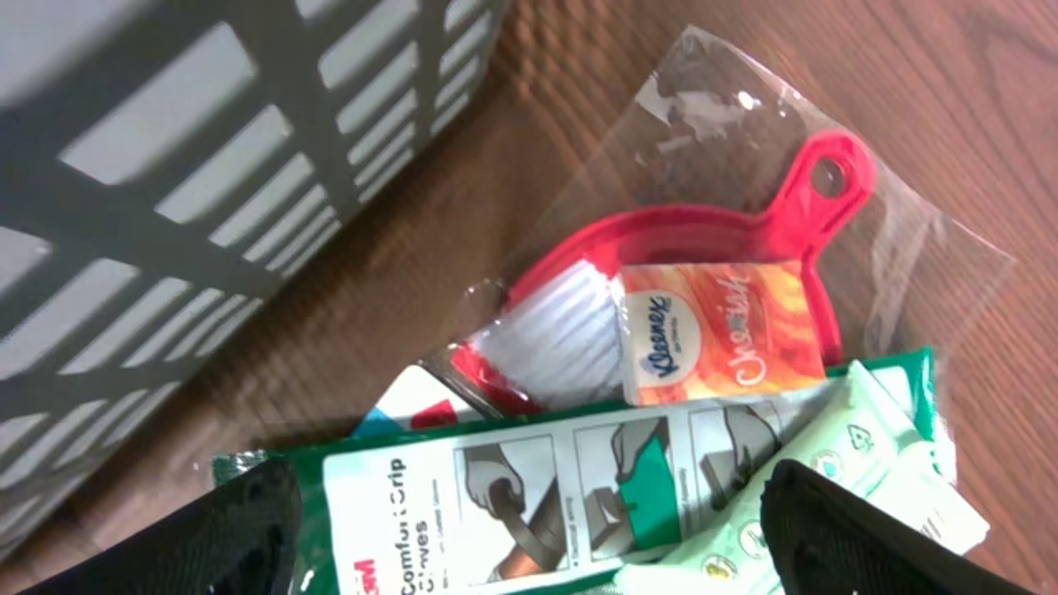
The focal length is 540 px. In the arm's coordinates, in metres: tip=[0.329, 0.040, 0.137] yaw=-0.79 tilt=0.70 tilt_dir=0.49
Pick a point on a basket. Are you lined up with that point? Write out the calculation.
Basket: at (248, 149)
Spot straight below the gripper: (457, 445)
Gap right in the picture ≈ -0.053 m
Gap up in the picture ≈ 0.060 m
Picture right, in the arm's axes = (cos(yaw), sin(yaw)) = (cos(-0.79), sin(-0.79)) = (0.704, -0.710)
Picture up, in the arm's axes = (-sin(yaw), cos(yaw)) = (0.710, 0.704)
Move = gap right * picture right + gap up * picture up = -0.053 * (0.704, -0.710) + 0.060 * (0.710, 0.704) = (0.005, 0.080) m
New position = tip + move = (0.329, 0.040) + (0.005, 0.080) = (0.334, 0.120) m
Distance to move = sqrt(0.005^2 + 0.080^2) = 0.080 m
Lined up (within 0.02 m)? 0.080 >= 0.02, so no
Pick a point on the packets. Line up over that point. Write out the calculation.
Packets: at (663, 480)
Spot straight below the gripper: (457, 445)
Gap right in the picture ≈ 0.086 m
Gap up in the picture ≈ -0.013 m
Picture right, in the arm's axes = (cos(yaw), sin(yaw)) = (cos(-0.79), sin(-0.79)) = (0.704, -0.710)
Picture up, in the arm's axes = (-sin(yaw), cos(yaw)) = (0.710, 0.704)
Move = gap right * picture right + gap up * picture up = 0.086 * (0.704, -0.710) + (-0.013) * (0.710, 0.704) = (0.051, -0.070) m
New position = tip + move = (0.329, 0.040) + (0.051, -0.070) = (0.380, -0.030) m
Distance to move = sqrt(0.051^2 + (-0.070)^2) = 0.087 m
Already lined up (within 0.02 m)? 0.087 >= 0.02, so no
